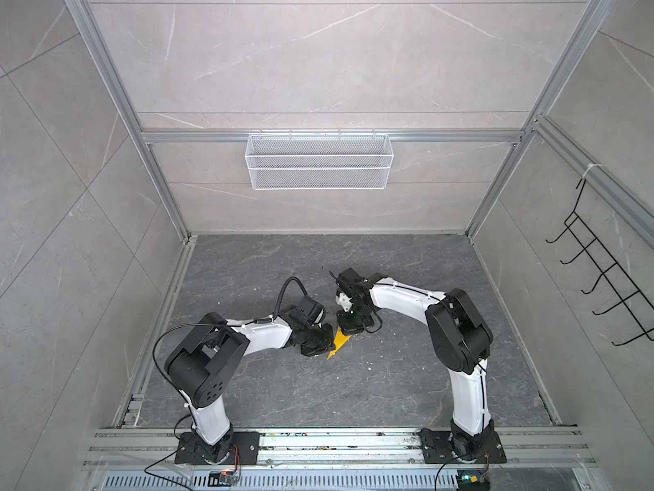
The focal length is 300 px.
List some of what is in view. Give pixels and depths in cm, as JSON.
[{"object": "yellow square paper sheet", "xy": [341, 339], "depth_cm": 93.7}, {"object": "aluminium front rail", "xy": [152, 448], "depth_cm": 76.1}]
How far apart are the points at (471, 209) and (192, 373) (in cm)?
115.3
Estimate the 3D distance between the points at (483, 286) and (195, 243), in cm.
110.8
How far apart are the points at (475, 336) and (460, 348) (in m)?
0.04
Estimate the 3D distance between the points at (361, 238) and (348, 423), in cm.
68.5
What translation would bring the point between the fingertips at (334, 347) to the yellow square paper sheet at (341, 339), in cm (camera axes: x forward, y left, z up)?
2.9, -2.1, 1.7
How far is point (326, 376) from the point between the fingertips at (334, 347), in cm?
8.5
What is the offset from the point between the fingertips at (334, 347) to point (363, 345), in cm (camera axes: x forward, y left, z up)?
1.9, -9.0, -0.1
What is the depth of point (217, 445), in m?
0.64
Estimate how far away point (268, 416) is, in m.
0.80
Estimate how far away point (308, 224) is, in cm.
125.1
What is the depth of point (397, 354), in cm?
91.1
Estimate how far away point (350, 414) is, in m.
0.80
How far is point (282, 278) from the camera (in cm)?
109.6
